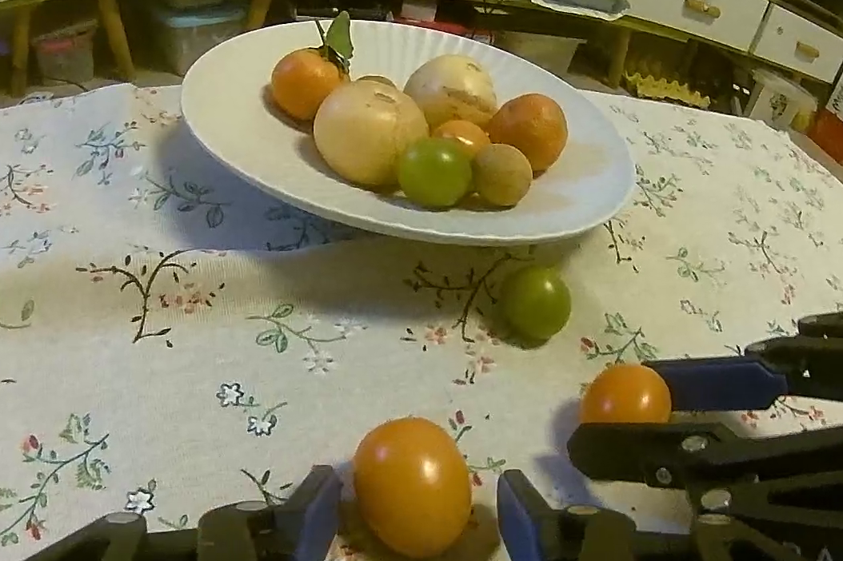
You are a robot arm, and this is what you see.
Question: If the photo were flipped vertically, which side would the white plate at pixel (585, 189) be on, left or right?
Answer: right

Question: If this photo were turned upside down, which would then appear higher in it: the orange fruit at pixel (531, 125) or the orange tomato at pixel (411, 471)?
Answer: the orange tomato

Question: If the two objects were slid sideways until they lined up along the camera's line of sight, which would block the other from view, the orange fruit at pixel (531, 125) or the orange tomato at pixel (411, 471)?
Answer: the orange tomato

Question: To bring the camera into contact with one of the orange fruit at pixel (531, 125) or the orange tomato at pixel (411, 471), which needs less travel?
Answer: the orange tomato

